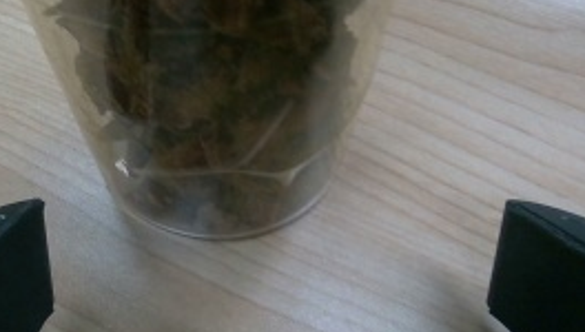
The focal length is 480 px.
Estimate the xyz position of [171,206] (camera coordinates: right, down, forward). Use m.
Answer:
(-0.026, 0.009, 0.101)

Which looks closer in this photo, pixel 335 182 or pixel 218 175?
pixel 218 175

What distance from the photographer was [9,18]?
14.5 cm

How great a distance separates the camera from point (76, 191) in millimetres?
113

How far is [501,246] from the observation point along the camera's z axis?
88 mm

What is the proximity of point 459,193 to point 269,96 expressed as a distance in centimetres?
6.4

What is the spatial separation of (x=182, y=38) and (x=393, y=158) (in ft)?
0.242

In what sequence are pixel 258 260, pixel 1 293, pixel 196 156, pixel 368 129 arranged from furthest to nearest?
pixel 368 129 → pixel 258 260 → pixel 196 156 → pixel 1 293

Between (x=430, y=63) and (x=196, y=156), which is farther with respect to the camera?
(x=430, y=63)

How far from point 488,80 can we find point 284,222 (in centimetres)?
7.4

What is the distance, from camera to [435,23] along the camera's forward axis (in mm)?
156

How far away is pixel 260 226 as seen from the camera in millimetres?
108

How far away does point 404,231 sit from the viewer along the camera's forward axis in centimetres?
11.5

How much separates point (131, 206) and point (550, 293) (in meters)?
0.083

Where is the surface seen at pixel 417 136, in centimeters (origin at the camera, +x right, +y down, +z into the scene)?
(3.2, -0.8, 13.1)

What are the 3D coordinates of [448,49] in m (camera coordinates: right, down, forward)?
(0.045, -0.034, 0.149)

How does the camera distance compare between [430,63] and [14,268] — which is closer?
[14,268]

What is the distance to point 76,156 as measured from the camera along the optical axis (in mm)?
119

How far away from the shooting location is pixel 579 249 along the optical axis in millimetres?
74

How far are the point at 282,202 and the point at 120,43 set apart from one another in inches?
1.95

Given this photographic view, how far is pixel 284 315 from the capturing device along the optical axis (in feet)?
0.333

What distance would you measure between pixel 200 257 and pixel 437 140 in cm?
6.8

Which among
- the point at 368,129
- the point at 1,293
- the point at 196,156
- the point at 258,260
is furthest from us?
the point at 368,129
